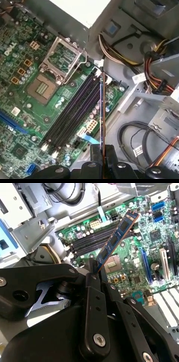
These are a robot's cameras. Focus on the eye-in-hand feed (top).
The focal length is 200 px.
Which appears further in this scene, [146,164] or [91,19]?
[146,164]

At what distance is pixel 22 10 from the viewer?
13.32 inches

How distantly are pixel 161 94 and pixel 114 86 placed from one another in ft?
0.268

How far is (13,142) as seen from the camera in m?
0.342

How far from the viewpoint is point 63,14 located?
8.41 inches

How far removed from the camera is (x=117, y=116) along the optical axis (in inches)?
14.20

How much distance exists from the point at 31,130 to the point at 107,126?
13.2 centimetres

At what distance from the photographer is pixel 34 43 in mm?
329

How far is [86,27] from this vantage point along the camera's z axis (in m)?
0.204

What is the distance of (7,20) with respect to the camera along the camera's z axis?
12.40 inches

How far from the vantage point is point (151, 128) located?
302mm

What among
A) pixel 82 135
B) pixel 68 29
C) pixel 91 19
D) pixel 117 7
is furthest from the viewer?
pixel 117 7

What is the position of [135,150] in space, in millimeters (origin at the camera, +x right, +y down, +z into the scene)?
(79, 107, 348)

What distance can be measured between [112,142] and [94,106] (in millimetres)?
78

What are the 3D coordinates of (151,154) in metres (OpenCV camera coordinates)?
(0.111, 0.118, 0.359)

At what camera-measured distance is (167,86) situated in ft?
1.084

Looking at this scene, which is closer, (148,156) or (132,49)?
(148,156)

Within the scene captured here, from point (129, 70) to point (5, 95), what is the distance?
0.717 ft

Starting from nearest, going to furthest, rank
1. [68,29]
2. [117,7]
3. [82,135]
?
1. [68,29]
2. [82,135]
3. [117,7]

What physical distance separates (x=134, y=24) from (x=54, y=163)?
281mm

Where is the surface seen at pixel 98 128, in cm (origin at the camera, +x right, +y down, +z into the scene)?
(1.5, 6.6, 33.7)

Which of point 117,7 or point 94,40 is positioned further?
point 117,7
